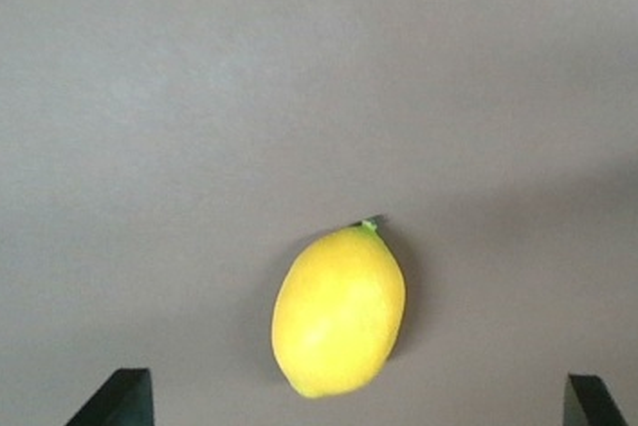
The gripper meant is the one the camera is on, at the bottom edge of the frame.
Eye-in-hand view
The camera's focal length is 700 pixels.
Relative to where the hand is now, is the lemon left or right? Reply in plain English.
Left, no doubt.
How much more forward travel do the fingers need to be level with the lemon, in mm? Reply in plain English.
159 millimetres from the fingertips.
